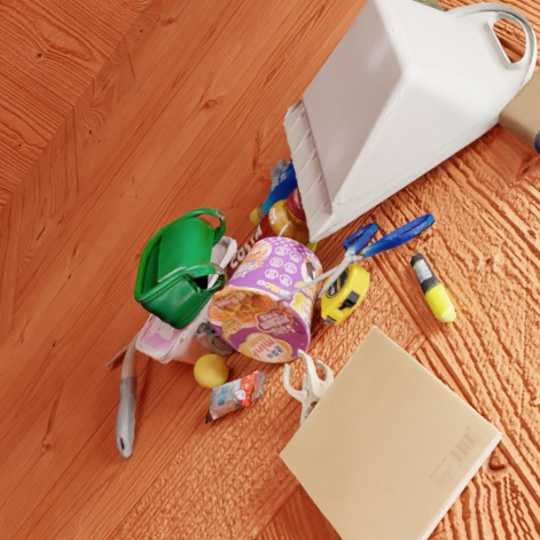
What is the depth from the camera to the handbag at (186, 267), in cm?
125.6
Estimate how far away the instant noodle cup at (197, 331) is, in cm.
132.3
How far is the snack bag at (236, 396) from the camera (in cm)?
114.8
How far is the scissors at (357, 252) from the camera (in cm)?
104.0
